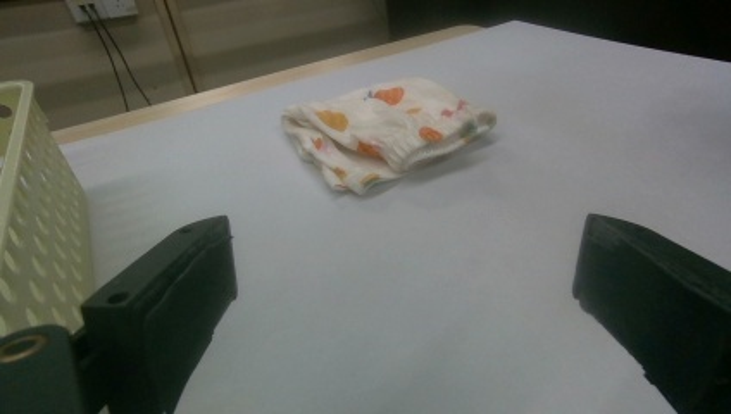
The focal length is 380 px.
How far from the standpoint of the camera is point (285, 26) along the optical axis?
146.6 centimetres

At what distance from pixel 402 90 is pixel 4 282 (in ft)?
1.00

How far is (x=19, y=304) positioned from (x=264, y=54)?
152.0 centimetres

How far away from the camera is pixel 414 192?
10.36 inches

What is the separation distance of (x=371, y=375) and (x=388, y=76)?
1.161 feet

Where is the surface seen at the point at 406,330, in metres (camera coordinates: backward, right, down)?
(-0.179, 0.019, 0.059)

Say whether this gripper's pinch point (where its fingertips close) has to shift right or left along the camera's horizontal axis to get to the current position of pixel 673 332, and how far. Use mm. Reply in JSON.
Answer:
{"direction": "right", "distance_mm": 45}

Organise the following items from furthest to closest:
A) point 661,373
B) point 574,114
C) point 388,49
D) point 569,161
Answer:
1. point 388,49
2. point 574,114
3. point 569,161
4. point 661,373

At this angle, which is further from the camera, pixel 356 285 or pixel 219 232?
pixel 356 285

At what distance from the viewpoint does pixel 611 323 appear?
0.08 m

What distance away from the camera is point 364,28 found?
5.520ft

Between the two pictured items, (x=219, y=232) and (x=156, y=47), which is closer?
(x=219, y=232)

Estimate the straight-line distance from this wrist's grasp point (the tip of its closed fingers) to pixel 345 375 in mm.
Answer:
84

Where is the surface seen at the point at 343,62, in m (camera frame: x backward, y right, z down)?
(-0.543, -0.032, -0.209)

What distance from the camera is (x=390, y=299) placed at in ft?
0.63

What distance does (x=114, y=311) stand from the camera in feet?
0.19

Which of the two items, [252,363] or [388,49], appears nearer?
[252,363]

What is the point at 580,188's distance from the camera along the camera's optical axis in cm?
25.9

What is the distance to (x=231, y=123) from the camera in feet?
1.18

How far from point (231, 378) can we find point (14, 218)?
0.341ft

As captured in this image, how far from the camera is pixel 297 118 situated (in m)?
0.32

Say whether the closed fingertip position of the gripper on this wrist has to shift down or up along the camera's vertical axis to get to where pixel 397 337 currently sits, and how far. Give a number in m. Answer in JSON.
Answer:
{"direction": "down", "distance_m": 0.054}

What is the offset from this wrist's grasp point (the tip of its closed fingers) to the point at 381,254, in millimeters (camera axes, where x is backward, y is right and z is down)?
(-105, 0, 20)

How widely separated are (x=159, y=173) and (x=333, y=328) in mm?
206

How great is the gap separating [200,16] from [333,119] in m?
1.26

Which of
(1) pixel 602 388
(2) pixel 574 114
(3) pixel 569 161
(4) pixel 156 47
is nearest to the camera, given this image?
(1) pixel 602 388

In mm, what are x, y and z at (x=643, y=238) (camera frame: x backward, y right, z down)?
(-77, 58, 7)
